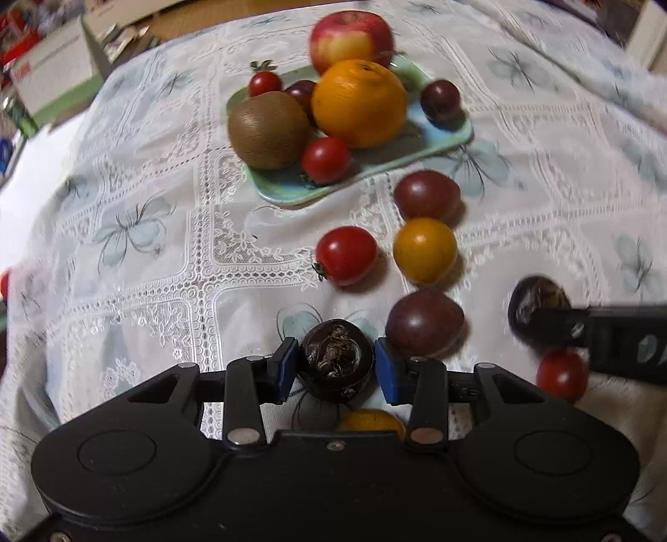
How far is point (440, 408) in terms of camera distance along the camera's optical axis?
0.071m

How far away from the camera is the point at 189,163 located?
0.226 m

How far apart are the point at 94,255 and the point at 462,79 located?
1.229 feet

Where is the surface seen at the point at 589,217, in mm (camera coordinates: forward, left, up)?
(189, -206, 45)

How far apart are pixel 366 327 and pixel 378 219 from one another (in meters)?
0.074

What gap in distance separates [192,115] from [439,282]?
0.858ft

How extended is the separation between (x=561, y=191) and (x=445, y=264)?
0.140 m

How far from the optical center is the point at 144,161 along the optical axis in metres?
0.234

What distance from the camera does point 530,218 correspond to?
0.192 meters

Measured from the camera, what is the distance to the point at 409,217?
19.1cm

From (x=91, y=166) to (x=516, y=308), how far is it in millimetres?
405

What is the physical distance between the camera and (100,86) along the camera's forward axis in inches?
17.86

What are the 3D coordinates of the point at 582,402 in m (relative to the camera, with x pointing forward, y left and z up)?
(0.142, -0.161, -0.086)

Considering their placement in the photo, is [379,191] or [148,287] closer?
[148,287]

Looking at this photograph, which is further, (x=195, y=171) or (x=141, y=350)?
(x=195, y=171)

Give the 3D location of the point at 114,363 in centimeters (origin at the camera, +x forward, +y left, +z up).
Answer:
(16.1, 14.7, -6.0)

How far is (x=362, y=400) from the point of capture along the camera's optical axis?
0.158 meters

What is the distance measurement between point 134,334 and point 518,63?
0.447m

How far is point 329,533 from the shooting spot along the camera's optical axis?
3.6 cm

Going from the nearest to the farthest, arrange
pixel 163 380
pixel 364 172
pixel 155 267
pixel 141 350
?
pixel 163 380
pixel 141 350
pixel 155 267
pixel 364 172

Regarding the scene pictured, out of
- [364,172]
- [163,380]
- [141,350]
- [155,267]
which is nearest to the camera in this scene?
[163,380]

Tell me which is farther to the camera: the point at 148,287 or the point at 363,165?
the point at 363,165

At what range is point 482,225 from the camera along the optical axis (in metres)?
0.195
